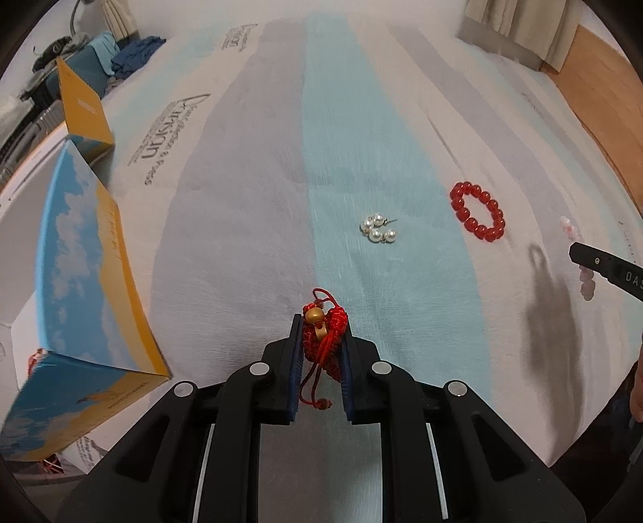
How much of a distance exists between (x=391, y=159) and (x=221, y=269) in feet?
0.72

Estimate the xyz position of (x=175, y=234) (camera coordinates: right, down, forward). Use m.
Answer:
(-0.139, -0.029, 0.208)

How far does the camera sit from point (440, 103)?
1.170 ft

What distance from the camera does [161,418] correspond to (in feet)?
0.16

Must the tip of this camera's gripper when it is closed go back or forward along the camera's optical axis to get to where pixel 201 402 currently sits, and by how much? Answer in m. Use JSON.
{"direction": "back", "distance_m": 0.067}

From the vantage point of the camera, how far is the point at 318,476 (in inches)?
5.20

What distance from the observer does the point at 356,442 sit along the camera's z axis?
0.473 ft

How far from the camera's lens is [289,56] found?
0.44 meters

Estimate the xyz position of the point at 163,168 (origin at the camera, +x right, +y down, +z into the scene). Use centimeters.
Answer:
(-20.1, -12.3, 25.5)

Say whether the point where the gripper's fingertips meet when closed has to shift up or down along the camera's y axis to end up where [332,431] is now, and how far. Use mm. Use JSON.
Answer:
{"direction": "down", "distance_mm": 85}

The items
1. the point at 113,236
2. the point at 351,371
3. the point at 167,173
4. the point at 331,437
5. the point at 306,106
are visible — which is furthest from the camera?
the point at 306,106

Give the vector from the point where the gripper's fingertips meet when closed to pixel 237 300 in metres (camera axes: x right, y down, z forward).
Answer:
(-0.064, -0.007, 0.053)

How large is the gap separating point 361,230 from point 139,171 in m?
0.30

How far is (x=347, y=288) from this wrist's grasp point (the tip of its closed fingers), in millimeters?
68

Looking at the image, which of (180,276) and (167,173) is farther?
(167,173)

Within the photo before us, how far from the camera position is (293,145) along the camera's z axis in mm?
269

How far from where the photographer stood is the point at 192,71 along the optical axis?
436 mm

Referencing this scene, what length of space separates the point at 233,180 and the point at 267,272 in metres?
0.12

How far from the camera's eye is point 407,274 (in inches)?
7.84

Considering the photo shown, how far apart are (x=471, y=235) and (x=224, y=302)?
24.0cm

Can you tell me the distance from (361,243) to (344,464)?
7.13 inches

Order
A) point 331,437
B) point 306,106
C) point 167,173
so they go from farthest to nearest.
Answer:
point 306,106 > point 167,173 > point 331,437

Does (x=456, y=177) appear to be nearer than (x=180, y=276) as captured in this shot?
No

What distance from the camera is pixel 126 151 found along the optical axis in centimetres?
28.5

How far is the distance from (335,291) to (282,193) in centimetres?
11.0

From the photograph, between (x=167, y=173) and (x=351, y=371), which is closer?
(x=351, y=371)

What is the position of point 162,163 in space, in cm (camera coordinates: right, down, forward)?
(-20.9, -13.5, 26.1)
